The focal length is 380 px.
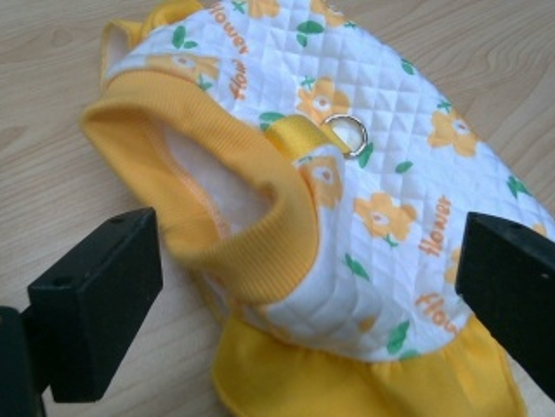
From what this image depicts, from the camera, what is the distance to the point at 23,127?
0.598 ft

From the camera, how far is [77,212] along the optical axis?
16.6 centimetres

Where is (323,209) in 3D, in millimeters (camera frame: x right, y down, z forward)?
(16, 0, 129)

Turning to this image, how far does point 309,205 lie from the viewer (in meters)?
0.125

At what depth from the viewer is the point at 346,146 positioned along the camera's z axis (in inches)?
7.39

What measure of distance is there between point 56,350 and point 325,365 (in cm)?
9.6

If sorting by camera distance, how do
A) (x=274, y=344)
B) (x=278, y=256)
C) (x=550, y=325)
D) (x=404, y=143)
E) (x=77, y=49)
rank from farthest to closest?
(x=77, y=49) > (x=404, y=143) > (x=274, y=344) > (x=278, y=256) > (x=550, y=325)

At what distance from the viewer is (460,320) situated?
0.142m

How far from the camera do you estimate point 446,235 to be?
0.158m

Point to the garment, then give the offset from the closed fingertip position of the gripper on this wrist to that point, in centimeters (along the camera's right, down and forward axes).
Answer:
(339, 200), offset (1.4, -0.9, 2.8)

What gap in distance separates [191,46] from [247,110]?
4.3cm

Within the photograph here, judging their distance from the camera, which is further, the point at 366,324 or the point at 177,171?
the point at 177,171

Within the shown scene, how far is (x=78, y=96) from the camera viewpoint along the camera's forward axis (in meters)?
0.196

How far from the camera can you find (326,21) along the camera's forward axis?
0.632 feet

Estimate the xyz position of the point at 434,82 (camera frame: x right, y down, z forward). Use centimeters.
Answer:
(10.0, -8.0, 23.9)

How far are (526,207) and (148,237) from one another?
0.160 m

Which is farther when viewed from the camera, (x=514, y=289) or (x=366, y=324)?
(x=366, y=324)
